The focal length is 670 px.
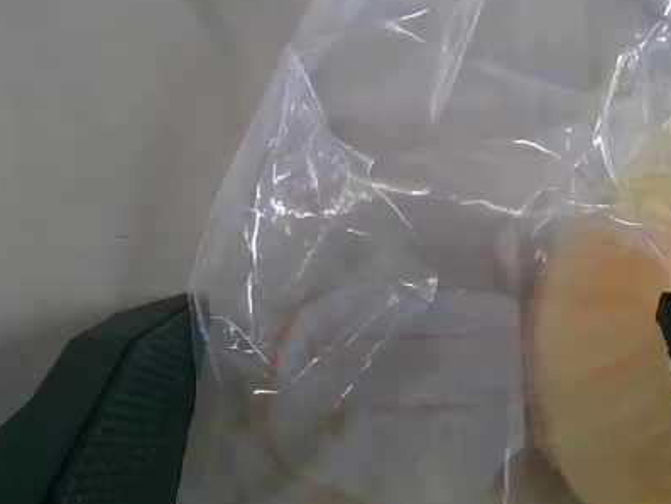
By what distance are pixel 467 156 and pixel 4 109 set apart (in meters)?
0.074

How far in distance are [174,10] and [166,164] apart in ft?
0.096

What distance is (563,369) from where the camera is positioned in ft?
0.352

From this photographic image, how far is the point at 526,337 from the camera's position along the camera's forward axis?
111mm

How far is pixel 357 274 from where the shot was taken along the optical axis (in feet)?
0.345

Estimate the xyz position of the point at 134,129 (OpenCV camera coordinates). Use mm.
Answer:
(-32, -19, 108)

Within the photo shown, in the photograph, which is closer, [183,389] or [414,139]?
[183,389]

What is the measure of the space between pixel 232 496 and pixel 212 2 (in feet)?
0.273

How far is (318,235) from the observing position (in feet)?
0.339

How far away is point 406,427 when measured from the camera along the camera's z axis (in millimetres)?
103

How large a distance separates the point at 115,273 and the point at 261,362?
2.5 cm

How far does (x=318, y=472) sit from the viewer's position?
9.6cm

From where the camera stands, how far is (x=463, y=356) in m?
0.109

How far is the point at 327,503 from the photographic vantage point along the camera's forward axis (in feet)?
0.315

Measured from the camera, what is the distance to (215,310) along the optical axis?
9.6 centimetres

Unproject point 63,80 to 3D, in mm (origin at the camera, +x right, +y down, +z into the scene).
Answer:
(-42, -27, 106)

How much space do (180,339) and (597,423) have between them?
6.7cm

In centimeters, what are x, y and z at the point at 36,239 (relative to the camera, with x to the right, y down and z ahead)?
(-4.3, -0.2, 9.8)

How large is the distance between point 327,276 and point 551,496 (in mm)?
51

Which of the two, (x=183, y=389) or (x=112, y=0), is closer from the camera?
(x=183, y=389)
